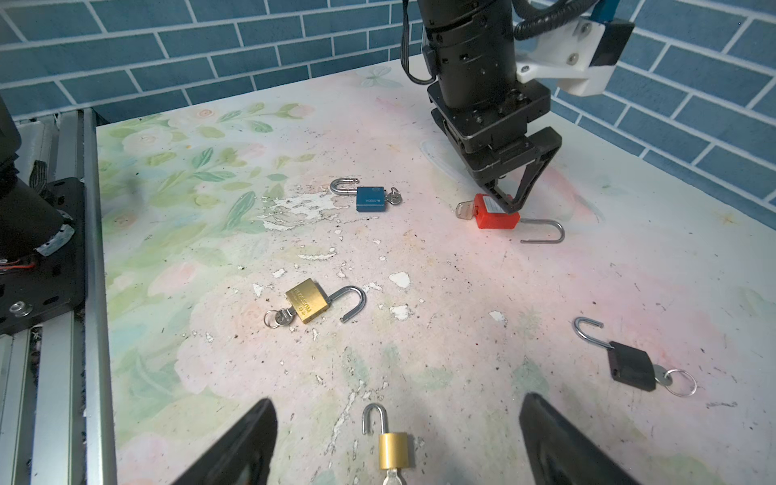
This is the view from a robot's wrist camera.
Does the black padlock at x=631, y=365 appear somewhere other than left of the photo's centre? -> yes
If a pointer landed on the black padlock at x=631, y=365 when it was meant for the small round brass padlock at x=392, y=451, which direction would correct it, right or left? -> left
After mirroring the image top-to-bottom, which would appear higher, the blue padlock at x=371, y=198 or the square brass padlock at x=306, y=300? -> the square brass padlock
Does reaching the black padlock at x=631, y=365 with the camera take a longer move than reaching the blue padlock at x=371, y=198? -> no
